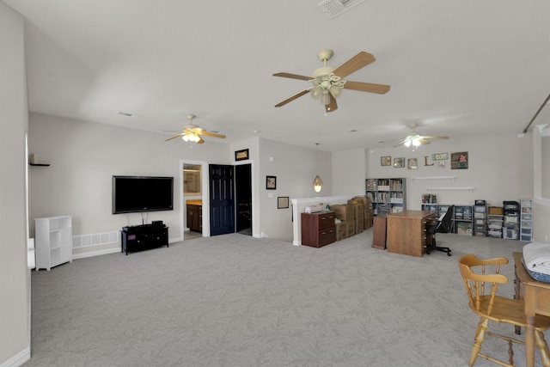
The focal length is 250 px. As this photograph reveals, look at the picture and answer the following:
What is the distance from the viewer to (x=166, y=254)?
5.10 meters

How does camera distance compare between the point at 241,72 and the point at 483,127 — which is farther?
the point at 483,127

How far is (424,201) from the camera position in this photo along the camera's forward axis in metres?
7.64

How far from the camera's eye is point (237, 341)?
221 centimetres

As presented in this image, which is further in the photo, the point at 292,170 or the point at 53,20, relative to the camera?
the point at 292,170

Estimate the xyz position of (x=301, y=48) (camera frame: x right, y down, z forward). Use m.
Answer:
(0.26, -1.32, 2.45)

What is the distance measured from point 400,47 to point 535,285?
2198 millimetres

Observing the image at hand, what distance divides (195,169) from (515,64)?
25.9 ft

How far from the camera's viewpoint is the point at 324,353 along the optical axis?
80.3 inches

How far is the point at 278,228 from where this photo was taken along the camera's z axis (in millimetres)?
7309

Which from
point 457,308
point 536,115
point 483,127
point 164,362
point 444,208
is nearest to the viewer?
point 164,362

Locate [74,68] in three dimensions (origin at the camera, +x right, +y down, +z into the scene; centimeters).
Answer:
(-230, -132, 286)

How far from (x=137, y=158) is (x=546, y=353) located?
662 centimetres

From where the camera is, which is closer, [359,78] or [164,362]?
[164,362]

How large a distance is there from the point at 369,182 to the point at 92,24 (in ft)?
27.4

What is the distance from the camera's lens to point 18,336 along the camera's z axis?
192 cm

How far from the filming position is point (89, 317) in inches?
104

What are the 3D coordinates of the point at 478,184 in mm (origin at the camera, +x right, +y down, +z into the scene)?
(5668, 24, 6957)

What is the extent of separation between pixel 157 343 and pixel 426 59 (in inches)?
151

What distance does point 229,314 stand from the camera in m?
2.69

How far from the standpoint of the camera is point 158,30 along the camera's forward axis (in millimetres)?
2176

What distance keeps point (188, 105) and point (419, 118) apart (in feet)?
14.3

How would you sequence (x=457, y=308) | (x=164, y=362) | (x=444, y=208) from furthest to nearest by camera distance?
(x=444, y=208)
(x=457, y=308)
(x=164, y=362)
